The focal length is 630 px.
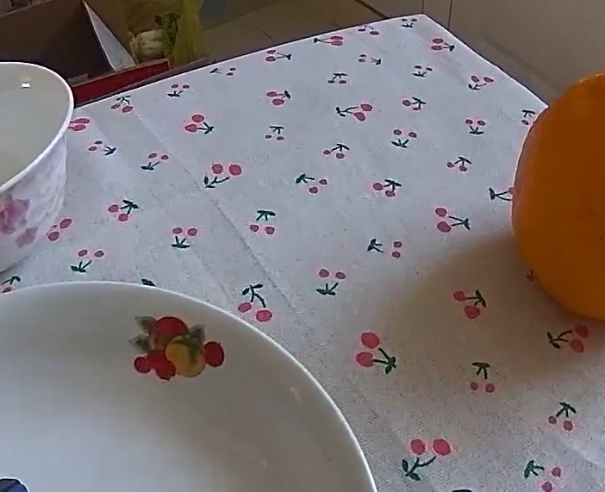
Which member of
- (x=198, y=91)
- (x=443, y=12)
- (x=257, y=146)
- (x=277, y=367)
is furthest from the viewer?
(x=443, y=12)

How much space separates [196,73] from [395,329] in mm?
194

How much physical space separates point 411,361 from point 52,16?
93.3cm

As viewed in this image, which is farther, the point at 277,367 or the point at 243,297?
the point at 243,297

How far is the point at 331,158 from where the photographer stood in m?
0.29

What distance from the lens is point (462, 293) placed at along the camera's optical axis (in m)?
0.24

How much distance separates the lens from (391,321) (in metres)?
0.23

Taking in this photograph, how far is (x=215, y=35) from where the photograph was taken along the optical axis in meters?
1.54

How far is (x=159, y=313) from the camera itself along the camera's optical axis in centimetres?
19.3

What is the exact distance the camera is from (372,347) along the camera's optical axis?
0.729 ft

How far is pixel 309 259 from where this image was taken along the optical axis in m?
0.25

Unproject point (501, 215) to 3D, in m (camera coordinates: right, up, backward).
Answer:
(0.086, 0.015, -0.269)

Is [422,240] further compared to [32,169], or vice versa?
[422,240]

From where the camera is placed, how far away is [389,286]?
0.793ft

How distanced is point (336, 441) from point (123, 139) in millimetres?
202

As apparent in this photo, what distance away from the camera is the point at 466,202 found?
27.4 centimetres

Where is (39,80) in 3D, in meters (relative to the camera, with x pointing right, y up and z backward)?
(-0.110, 0.074, -0.254)

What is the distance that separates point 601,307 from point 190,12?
1123mm

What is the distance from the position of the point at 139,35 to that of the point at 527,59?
0.72m

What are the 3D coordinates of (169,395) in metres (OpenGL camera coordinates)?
(-0.042, -0.047, -0.194)

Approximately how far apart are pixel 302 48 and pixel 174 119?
95 millimetres

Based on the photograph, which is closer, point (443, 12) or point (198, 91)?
point (198, 91)

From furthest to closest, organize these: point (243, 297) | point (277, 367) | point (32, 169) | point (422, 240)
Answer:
point (422, 240) → point (243, 297) → point (32, 169) → point (277, 367)
